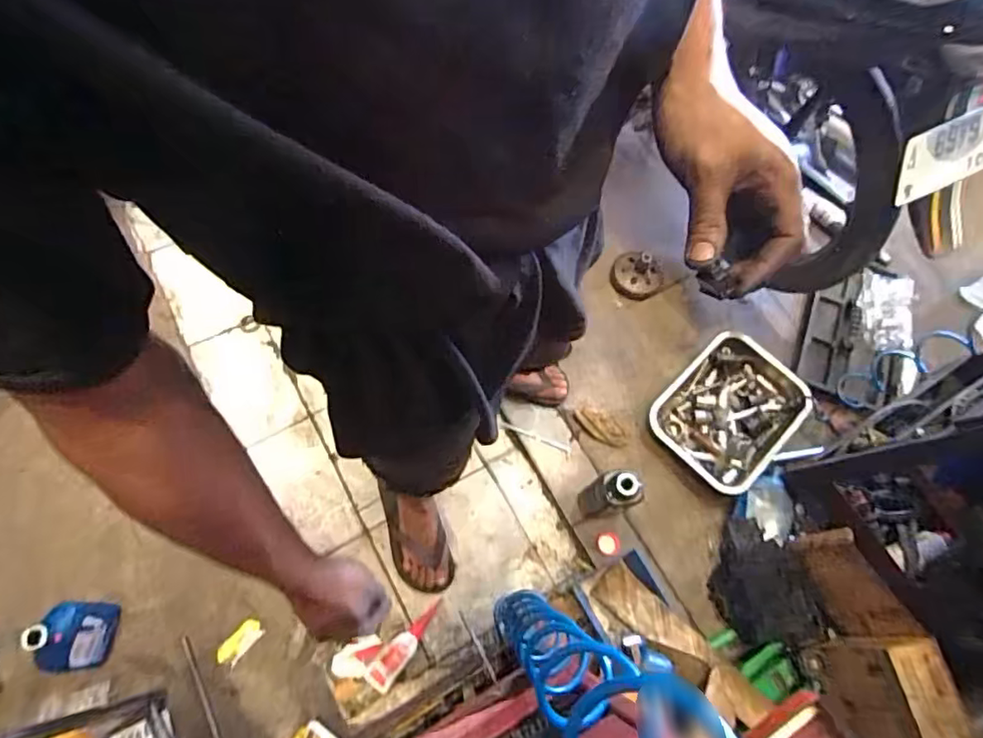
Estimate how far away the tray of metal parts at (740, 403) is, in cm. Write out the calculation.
Edge pixels: (778, 359), (683, 463)
Actual size: about 31.6 cm
Size in pixels = sqrt((778 - 683)^2 + (463 - 359)^2) = 141 px
Focal length: about 570 px
Depth = focal length * actual size / size in pixels = 570 * 31.6 / 141 = 127.7 cm
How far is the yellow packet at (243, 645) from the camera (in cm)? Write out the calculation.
Edge pixels: (259, 621), (218, 664)
Actual size: about 11.7 cm
Size in pixels = sqrt((259 - 218)^2 + (664 - 621)^2) = 59 px
Depth = focal length * actual size / size in pixels = 570 * 11.7 / 59 = 113.0 cm
